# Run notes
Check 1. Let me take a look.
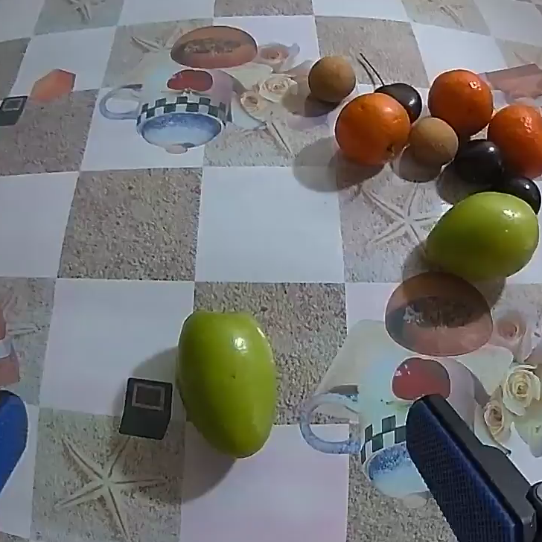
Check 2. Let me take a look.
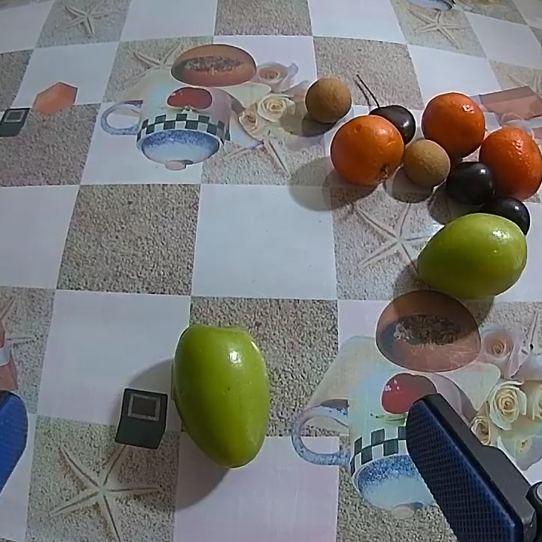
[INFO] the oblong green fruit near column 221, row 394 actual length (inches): 2
